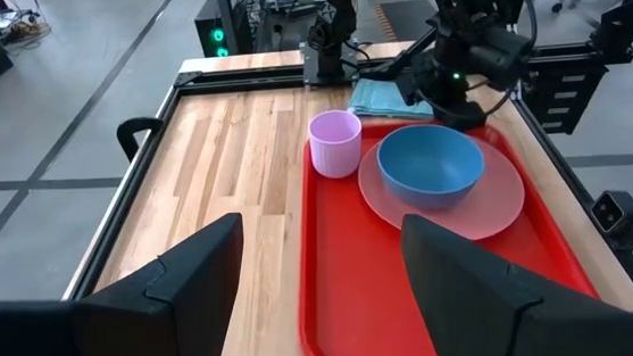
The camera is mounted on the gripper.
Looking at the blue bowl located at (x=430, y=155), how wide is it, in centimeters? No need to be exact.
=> 16 cm
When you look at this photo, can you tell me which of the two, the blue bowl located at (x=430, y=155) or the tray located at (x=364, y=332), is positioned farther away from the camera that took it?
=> The blue bowl
